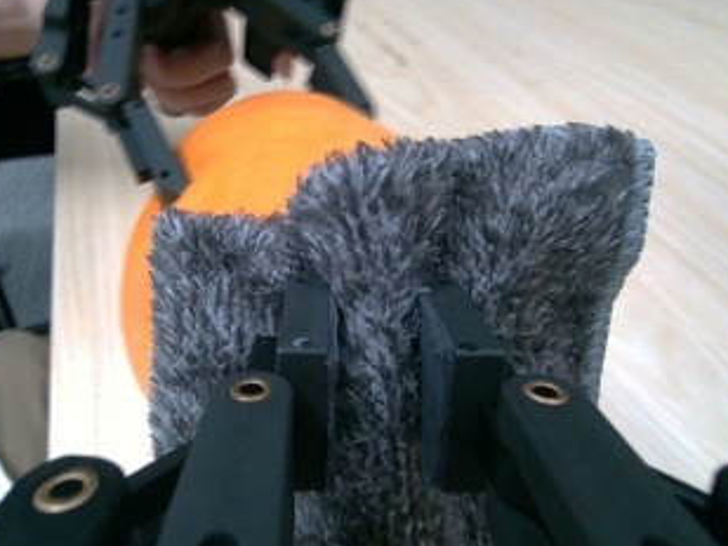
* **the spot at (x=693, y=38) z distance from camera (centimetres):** 40
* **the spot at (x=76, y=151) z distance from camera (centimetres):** 33
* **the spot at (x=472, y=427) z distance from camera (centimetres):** 8
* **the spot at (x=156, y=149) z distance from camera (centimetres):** 16
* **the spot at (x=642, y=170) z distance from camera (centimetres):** 9
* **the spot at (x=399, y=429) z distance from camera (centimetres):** 9
